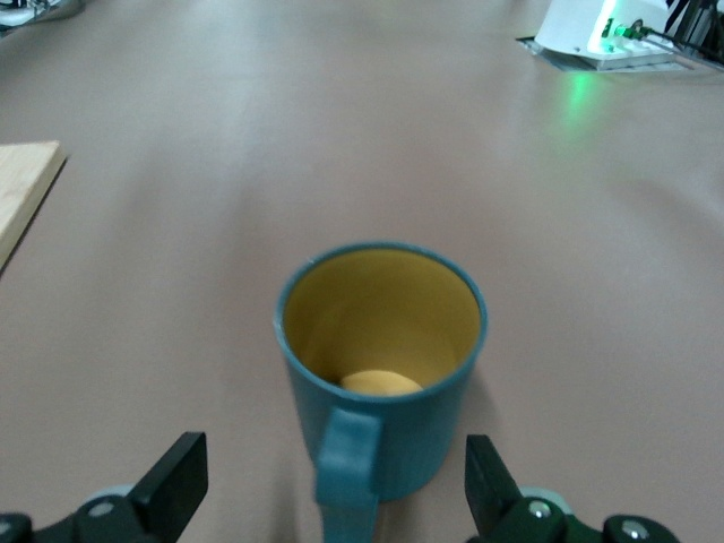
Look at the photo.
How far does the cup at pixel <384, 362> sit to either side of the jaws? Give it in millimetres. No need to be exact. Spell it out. twenty-one millimetres right
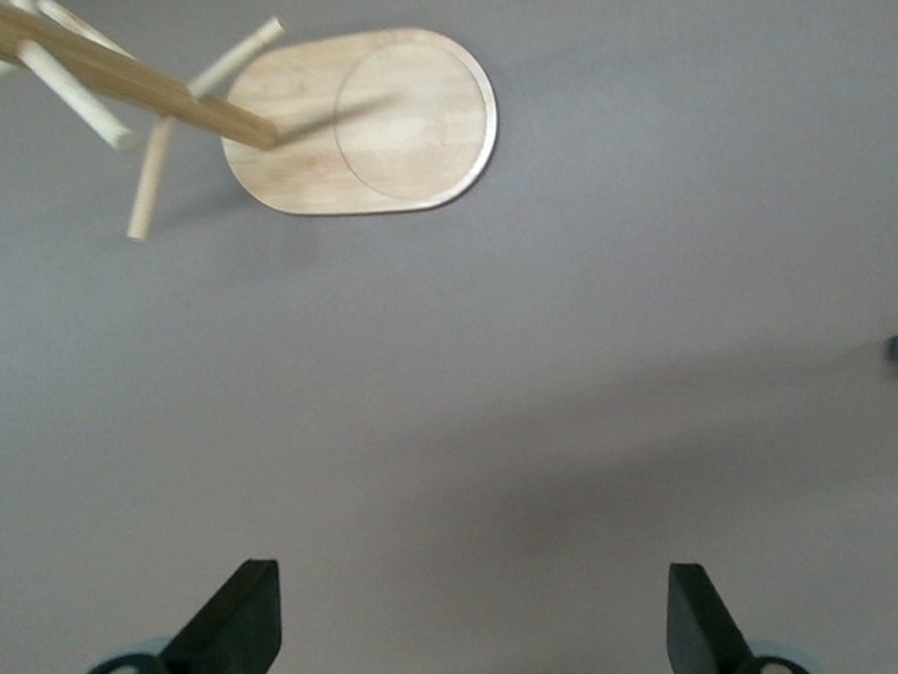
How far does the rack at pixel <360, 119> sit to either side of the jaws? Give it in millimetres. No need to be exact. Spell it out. one hundred twelve millimetres left
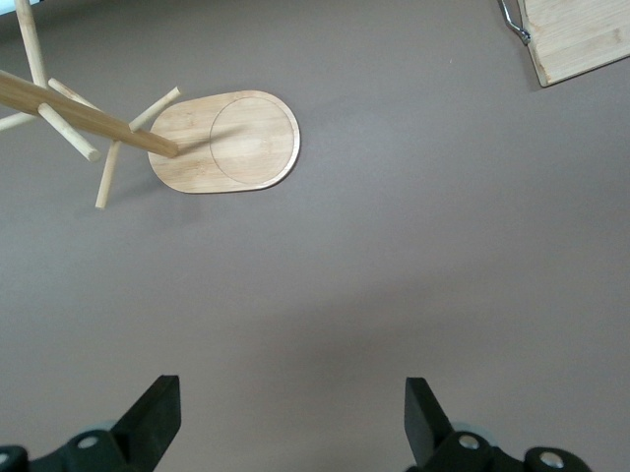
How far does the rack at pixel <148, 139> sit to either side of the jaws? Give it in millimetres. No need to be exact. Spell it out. one hundred ninety-three millimetres left
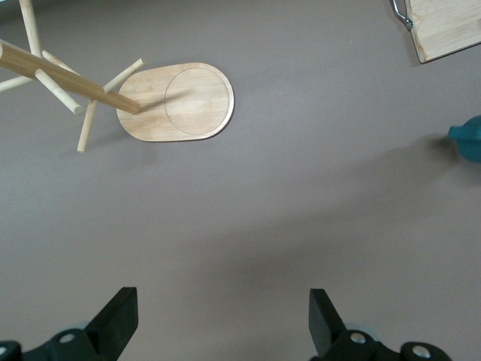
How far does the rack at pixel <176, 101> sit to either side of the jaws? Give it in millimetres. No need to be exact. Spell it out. one hundred nine millimetres left
